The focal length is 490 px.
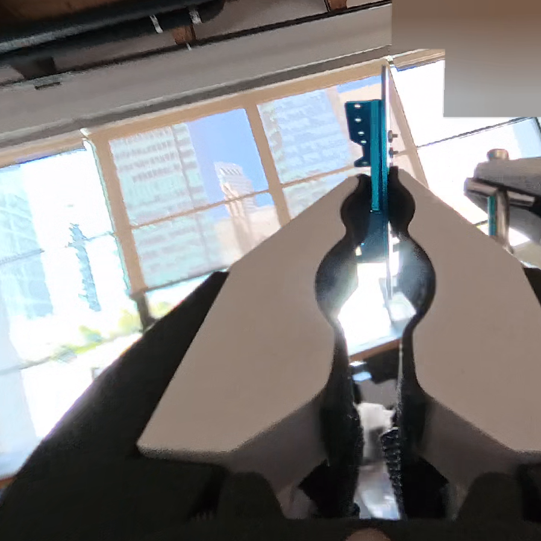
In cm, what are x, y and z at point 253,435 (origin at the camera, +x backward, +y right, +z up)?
(-7.1, -0.1, -2.2)

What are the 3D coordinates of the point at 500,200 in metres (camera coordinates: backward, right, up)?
(-0.156, 0.081, 0.025)

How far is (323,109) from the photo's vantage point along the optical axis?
13.289 feet

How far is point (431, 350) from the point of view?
7.6cm

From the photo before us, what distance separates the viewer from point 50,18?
3.12m

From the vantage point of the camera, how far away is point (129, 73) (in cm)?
391.7

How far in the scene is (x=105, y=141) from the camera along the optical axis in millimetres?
4138

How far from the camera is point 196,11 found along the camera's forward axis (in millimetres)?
3236

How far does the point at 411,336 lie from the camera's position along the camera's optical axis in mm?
79

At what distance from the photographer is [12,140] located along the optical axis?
3979 mm

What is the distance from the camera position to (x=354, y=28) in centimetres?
375.4

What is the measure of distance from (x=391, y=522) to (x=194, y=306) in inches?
2.04

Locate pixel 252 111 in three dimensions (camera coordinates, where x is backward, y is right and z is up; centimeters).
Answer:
(-410.3, -11.6, 135.0)
